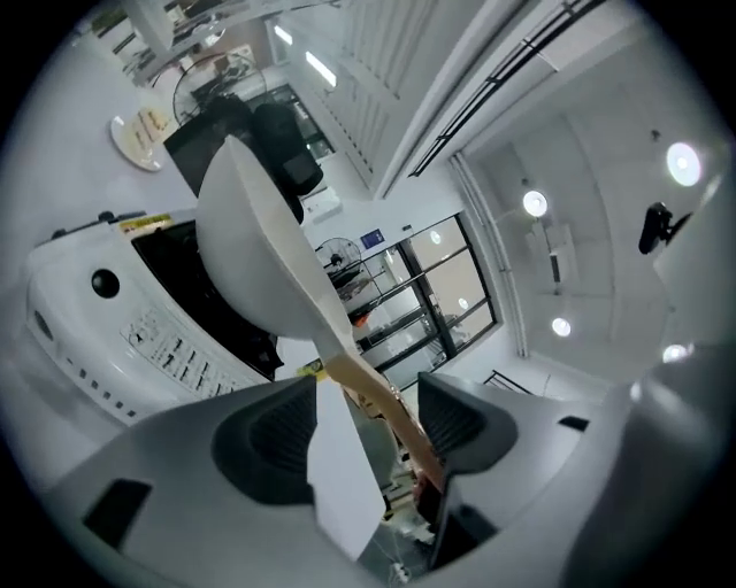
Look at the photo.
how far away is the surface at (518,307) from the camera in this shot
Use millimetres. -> around 3877 mm
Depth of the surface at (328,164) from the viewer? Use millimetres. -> around 3141 mm
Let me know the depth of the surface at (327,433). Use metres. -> around 0.357 m
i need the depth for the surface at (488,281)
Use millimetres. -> around 4375 mm
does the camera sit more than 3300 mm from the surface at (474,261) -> yes
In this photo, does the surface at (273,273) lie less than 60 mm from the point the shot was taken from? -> no
